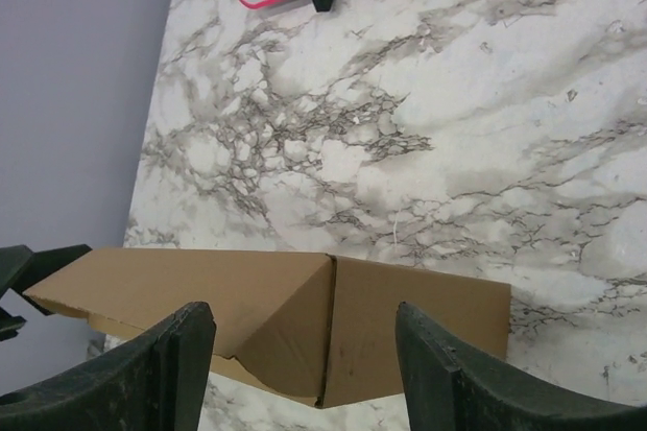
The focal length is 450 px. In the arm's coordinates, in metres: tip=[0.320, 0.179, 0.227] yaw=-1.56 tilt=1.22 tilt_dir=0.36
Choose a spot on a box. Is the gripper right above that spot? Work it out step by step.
Box: at (305, 305)
Spot straight below the gripper: (530, 327)
Offset right in the picture ≈ -0.016 m
Offset up in the picture ≈ 0.004 m
Picture right, in the arm's axes = (cos(yaw), sin(yaw)) = (cos(-1.56), sin(-1.56)) = (0.011, -1.000)
Picture up, in the arm's axes = (-sin(yaw), cos(yaw)) = (1.000, 0.011)
Move = offset right × picture right + offset up × picture up = -0.016 × (0.011, -1.000) + 0.004 × (1.000, 0.011) = (0.004, 0.016) m
Goal = tip + move = (0.320, 0.179) + (0.004, 0.016) = (0.324, 0.195) m
Length of the move = √(0.004² + 0.016²) = 0.016 m
Lined up (within 0.02 m)? 0.016 < 0.02, so yes
